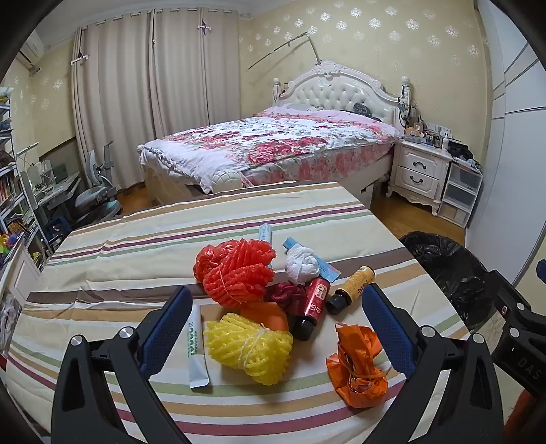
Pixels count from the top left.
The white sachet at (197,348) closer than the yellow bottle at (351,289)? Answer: Yes.
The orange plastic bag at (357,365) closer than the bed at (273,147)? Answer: Yes.
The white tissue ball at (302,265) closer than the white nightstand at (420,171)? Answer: Yes.
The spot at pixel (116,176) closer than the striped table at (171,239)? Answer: No.
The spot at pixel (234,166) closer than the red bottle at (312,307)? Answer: No.
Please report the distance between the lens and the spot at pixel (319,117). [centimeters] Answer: 183.8 centimeters.
